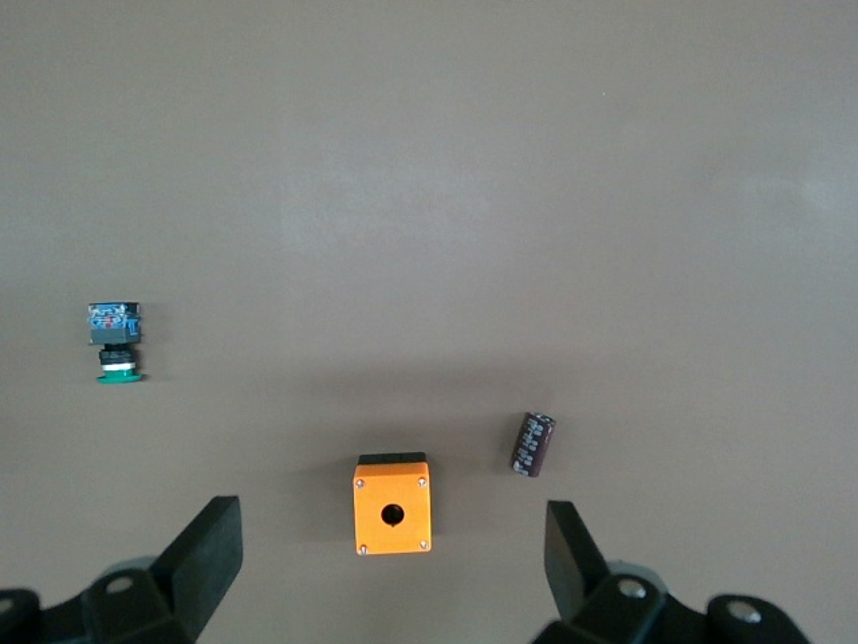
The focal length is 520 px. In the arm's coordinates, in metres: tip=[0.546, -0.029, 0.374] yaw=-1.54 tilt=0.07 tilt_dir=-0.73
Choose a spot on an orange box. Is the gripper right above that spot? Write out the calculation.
Orange box: pixel (392, 506)
Going straight down, the gripper lands at: (401, 358)
Gap right in the picture ≈ -0.011 m
Gap up in the picture ≈ -0.139 m
Picture right, in the arm's axes = (cos(yaw), sin(yaw)) = (cos(-1.54), sin(-1.54)) = (0.031, -1.000)
Picture up, in the arm's axes = (-sin(yaw), cos(yaw)) = (1.000, 0.031)
Move = gap right × picture right + gap up × picture up = -0.011 × (0.031, -1.000) + (-0.139) × (1.000, 0.031) = (-0.139, 0.007) m
Goal = tip + move = (0.546, -0.029) + (-0.139, 0.007) = (0.407, -0.022) m
Length of the move = √((-0.139)² + 0.007²) = 0.139 m
Lined up (within 0.02 m)? 0.139 ≥ 0.02, so no
